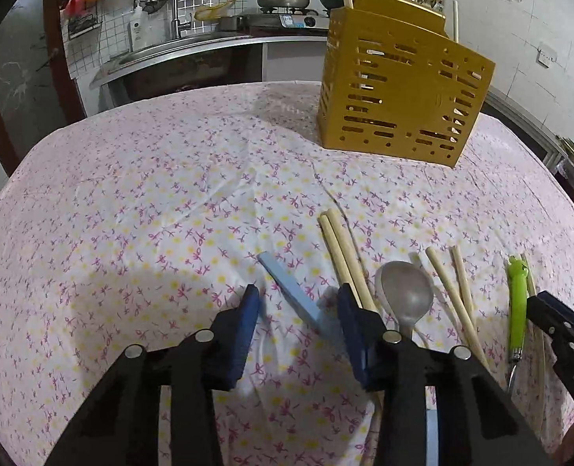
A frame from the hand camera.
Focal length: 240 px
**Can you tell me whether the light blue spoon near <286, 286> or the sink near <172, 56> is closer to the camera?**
the light blue spoon

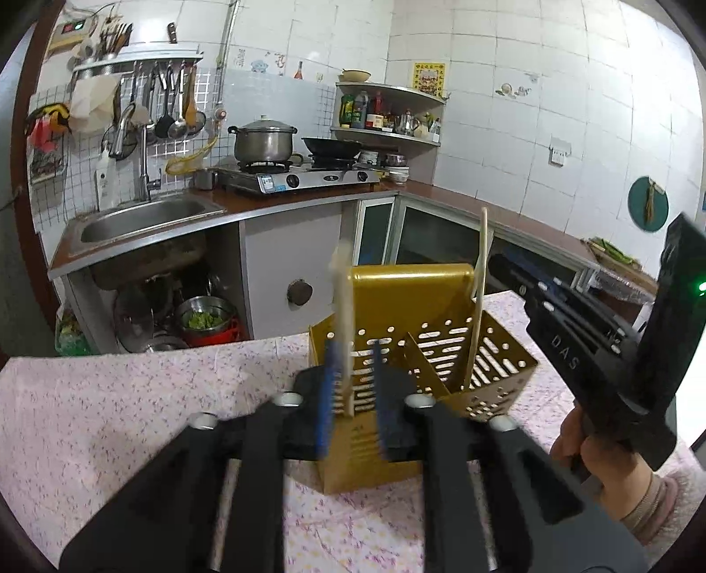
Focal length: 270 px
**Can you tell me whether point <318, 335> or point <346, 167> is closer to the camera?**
point <318, 335>

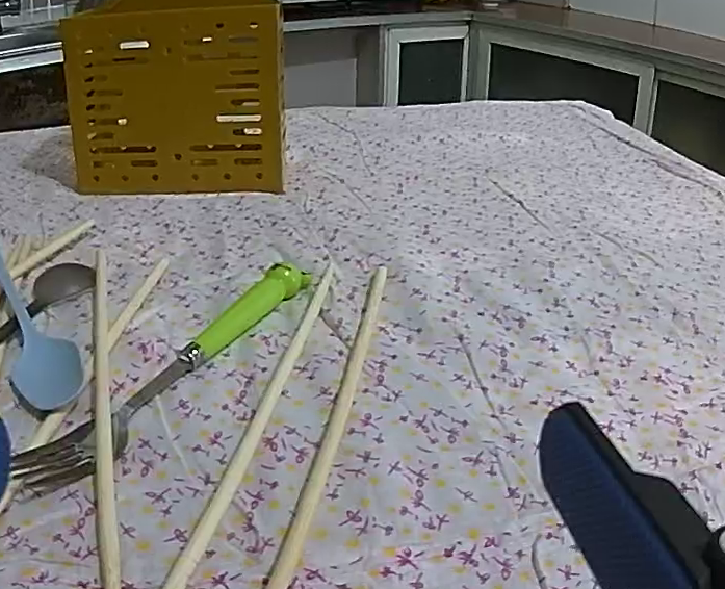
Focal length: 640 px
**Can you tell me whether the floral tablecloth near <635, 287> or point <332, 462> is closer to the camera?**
point <332, 462>

